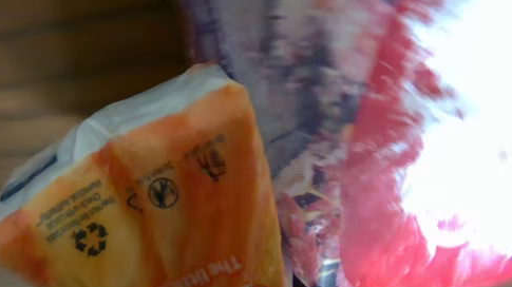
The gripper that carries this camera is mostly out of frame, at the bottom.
* **the packet located at (131, 225) lateral position vs fingertips:** Left 1.5 cm
* **Vertical end effector aim correction toward the packet located at (131, 225) (wrist cam):** Up
